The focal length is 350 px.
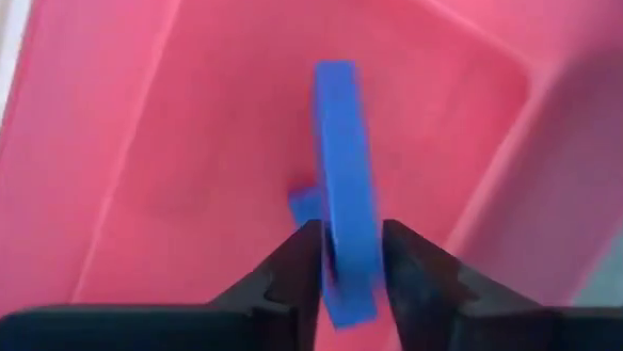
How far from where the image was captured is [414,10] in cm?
15.8

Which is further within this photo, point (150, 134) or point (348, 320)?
point (150, 134)

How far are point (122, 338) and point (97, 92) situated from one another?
5.86 inches

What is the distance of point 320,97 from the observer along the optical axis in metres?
0.101

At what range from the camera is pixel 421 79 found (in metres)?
0.166

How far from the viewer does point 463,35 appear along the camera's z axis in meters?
0.164

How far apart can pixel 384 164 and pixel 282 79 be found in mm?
67

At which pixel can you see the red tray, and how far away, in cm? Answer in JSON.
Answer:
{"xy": [141, 142], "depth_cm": 16.0}

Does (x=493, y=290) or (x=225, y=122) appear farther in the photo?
(x=225, y=122)

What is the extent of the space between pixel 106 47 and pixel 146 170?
0.181 ft

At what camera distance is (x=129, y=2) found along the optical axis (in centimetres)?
14.5

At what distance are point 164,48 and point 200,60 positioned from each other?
1.5 cm

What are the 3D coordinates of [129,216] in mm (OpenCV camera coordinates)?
(-88, 20, 170)

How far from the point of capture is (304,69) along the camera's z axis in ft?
0.522

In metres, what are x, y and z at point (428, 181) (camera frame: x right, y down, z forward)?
(0.062, 0.003, 0.182)

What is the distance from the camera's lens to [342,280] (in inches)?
3.55

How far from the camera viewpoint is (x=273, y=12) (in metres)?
0.151

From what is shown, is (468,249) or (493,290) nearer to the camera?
(493,290)

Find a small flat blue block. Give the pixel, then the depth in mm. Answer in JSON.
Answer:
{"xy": [341, 185], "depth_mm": 94}
